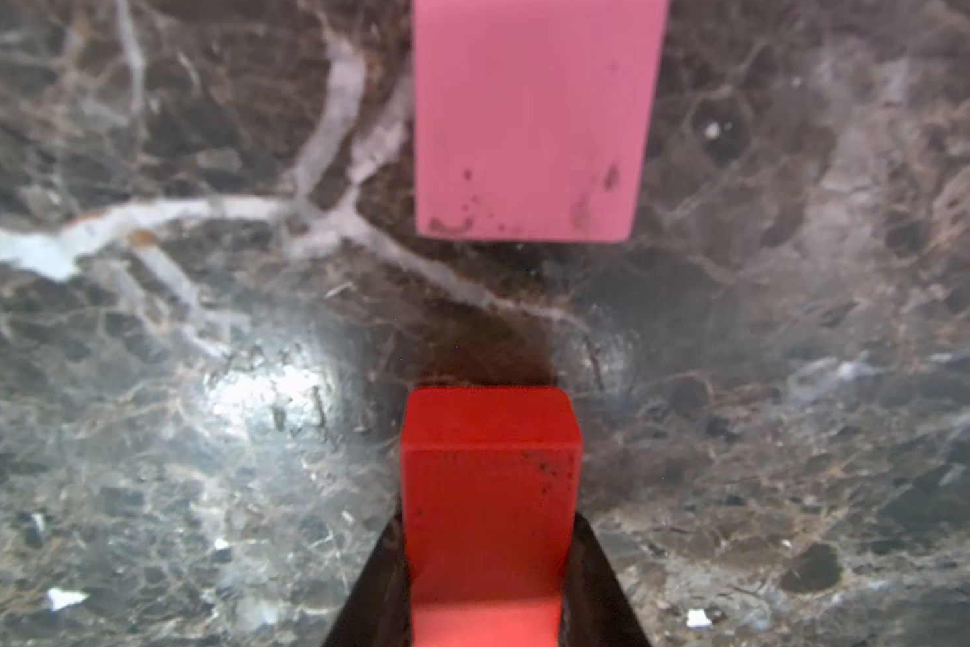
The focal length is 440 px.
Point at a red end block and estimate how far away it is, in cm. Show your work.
Location: (492, 444)
Endpoints: (404, 526), (571, 526)
Size in the image = 571 − 404 = 167 px
Physical size ≈ 2.9 cm
Depth = focal length × physical size ÷ size in the image = 440 × 2.9 ÷ 167 = 7.6 cm
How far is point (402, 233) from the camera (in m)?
0.07
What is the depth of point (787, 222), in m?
0.08
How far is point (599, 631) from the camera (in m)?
0.06
